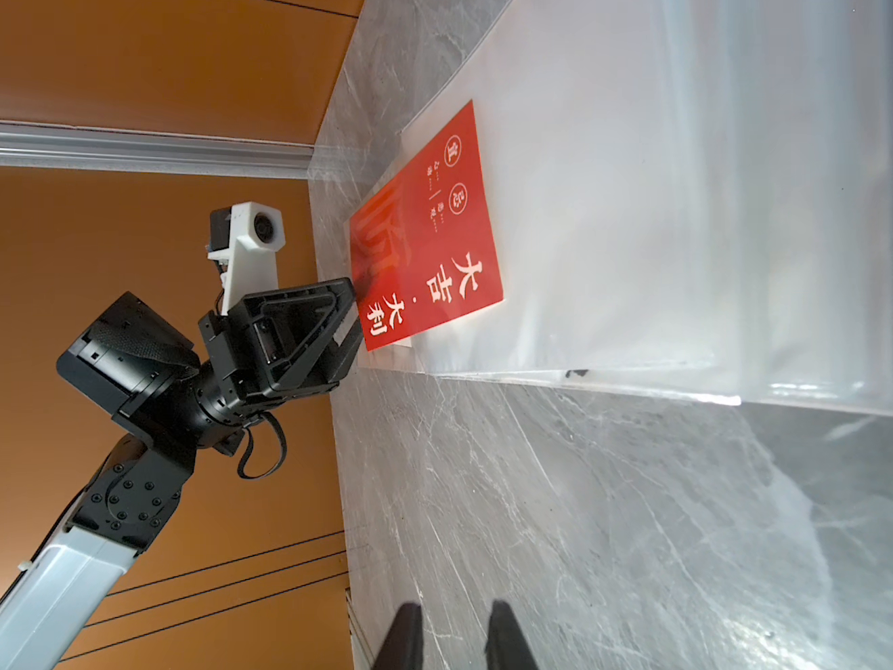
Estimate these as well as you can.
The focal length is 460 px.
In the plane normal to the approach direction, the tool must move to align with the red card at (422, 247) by 20 mm to the left and 26 mm up.
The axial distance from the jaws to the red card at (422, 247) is 208 mm.
